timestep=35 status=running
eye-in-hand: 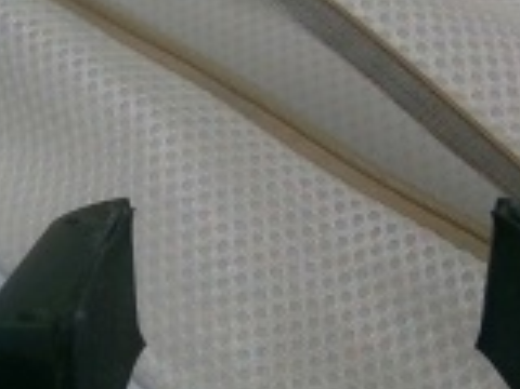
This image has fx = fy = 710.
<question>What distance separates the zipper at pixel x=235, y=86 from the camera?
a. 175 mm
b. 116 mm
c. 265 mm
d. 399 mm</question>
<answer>a</answer>
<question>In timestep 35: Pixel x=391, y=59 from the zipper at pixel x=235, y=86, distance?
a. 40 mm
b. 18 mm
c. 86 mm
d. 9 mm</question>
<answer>a</answer>
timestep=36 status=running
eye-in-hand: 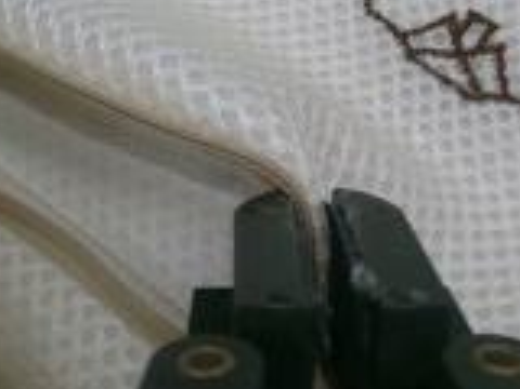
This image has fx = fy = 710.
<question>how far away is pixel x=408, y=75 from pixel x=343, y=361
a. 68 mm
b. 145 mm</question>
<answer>a</answer>
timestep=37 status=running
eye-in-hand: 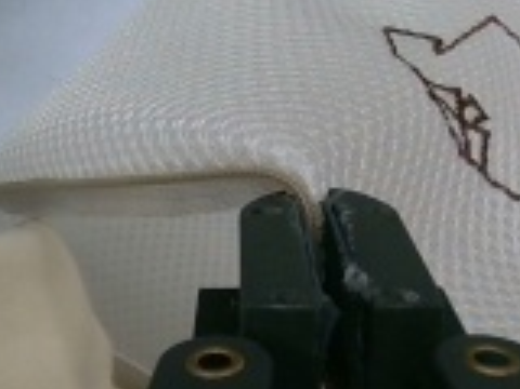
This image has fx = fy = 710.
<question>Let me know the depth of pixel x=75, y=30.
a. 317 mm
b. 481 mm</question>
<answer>a</answer>
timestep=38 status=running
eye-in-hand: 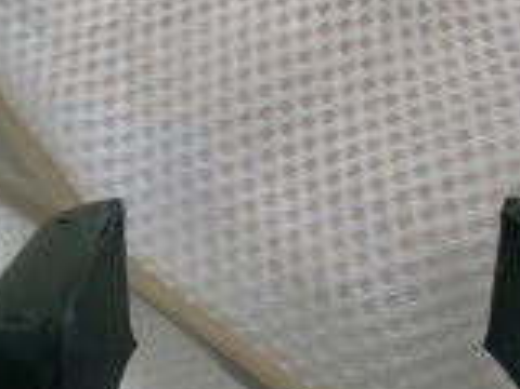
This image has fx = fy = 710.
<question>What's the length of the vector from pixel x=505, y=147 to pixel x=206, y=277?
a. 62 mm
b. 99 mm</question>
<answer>a</answer>
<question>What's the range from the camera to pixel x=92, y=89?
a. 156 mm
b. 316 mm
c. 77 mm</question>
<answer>a</answer>
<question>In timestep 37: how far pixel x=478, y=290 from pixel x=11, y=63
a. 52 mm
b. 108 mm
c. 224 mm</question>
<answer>c</answer>
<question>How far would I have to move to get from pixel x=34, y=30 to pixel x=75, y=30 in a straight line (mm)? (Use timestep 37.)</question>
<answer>19 mm</answer>
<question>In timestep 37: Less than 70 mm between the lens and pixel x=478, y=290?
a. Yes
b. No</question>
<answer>b</answer>
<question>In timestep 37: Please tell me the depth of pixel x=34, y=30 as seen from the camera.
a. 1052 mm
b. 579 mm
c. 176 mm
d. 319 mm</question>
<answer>d</answer>
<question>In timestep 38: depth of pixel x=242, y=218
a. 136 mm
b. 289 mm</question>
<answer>a</answer>
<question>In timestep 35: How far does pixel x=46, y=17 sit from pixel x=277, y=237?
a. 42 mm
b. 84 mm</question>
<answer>b</answer>
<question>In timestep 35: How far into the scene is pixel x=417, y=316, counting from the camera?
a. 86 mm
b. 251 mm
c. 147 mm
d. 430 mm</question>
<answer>c</answer>
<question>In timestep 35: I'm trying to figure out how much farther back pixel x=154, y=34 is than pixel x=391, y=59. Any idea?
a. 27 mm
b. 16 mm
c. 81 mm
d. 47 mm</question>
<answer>a</answer>
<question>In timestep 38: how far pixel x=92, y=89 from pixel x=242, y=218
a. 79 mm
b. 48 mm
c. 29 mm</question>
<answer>b</answer>
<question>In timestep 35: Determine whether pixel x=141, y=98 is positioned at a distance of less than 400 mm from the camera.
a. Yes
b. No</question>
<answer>a</answer>
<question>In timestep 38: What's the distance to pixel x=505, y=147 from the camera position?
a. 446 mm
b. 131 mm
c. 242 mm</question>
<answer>b</answer>
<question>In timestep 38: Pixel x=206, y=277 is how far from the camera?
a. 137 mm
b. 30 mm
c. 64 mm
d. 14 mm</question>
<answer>a</answer>
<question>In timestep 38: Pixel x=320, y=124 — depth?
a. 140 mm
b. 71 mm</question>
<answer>a</answer>
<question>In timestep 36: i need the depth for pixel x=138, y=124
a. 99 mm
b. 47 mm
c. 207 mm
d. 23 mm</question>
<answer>a</answer>
